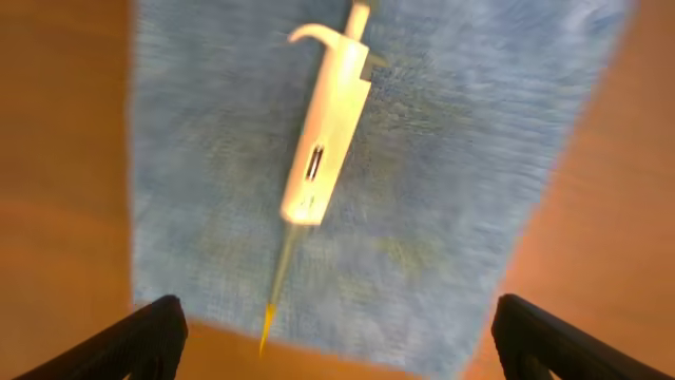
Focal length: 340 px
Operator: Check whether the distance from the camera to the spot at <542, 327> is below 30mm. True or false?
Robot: false
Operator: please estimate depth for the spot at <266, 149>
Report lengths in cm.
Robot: That's 25.2cm.
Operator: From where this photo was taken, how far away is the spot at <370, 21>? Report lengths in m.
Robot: Somewhere near 0.221m.
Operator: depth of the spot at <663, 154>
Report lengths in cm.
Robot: That's 23.3cm.
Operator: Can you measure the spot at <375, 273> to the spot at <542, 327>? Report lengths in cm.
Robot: I'd say 20.6cm.
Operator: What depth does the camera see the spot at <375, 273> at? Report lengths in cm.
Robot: I'd say 27.5cm.
